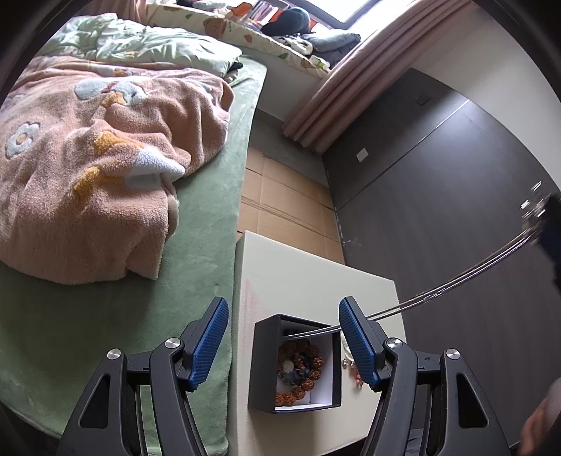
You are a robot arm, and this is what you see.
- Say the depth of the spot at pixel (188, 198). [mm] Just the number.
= 305
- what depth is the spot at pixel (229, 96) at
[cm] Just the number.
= 46.3
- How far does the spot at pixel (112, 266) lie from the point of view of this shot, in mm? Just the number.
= 167
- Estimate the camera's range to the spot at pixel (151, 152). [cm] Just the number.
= 19.8
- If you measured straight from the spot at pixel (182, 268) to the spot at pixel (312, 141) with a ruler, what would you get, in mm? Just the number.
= 1628
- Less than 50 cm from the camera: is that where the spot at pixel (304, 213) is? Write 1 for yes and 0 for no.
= 0
